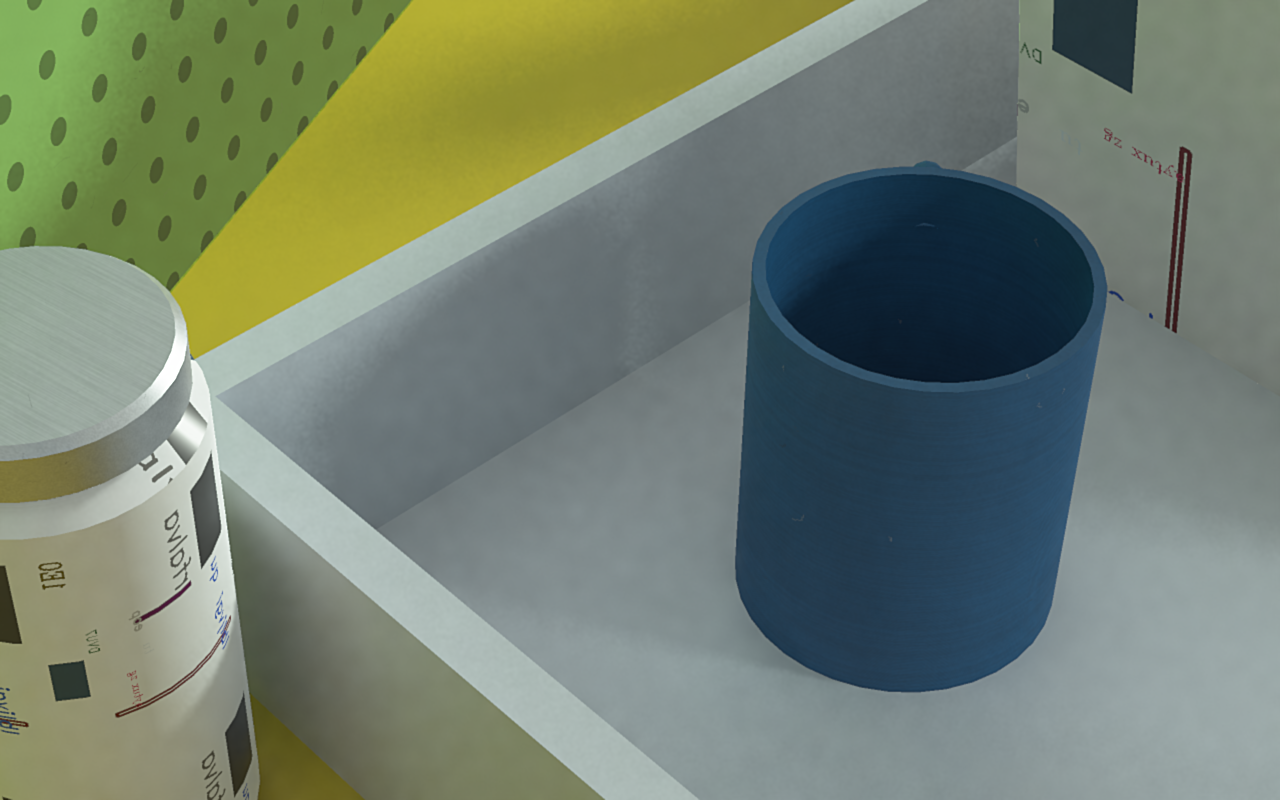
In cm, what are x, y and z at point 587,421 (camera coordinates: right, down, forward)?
(-1.4, 0.6, 68.6)

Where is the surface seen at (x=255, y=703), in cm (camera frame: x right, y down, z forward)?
(-9.3, 7.3, 61.5)

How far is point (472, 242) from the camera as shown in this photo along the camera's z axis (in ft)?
2.059

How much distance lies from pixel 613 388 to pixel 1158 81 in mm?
166

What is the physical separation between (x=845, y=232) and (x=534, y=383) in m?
0.102

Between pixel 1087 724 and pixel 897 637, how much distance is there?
51 mm

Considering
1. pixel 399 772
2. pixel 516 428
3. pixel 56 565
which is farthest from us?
pixel 516 428

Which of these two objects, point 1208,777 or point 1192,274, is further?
point 1192,274

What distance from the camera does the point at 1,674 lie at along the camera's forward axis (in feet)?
1.673

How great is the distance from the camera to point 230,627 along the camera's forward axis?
543 millimetres

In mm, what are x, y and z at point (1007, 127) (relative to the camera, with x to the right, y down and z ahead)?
(112, -83, 778)

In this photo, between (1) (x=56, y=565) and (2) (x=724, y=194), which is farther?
(2) (x=724, y=194)

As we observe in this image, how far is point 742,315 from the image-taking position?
2.361 ft

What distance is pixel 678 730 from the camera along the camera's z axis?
1.990 feet

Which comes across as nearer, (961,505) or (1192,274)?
(961,505)

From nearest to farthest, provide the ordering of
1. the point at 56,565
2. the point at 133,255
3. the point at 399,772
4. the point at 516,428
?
the point at 56,565 → the point at 399,772 → the point at 516,428 → the point at 133,255

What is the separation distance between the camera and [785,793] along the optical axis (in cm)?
59.3

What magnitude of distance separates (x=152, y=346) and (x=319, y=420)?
0.405 feet

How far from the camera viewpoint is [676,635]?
2.064 ft

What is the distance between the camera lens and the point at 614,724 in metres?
0.608

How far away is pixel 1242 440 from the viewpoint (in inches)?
26.95

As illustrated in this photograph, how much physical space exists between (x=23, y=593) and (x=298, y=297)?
24.4cm

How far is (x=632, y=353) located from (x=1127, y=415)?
5.33 inches
